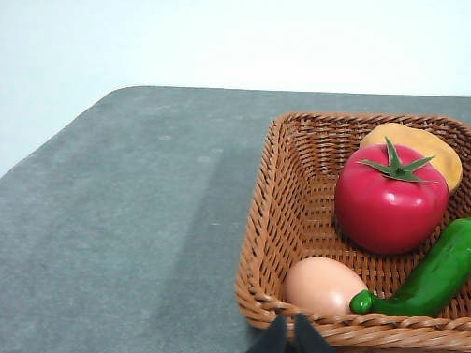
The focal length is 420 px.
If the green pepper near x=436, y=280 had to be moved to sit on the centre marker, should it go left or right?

left

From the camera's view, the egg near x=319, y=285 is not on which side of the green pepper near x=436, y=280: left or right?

right

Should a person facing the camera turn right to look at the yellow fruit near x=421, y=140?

no

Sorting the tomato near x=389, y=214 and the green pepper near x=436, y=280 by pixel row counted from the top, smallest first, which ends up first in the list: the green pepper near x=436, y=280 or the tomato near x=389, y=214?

the tomato

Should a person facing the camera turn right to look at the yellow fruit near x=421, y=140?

no

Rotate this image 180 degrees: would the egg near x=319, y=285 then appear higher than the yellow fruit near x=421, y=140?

yes

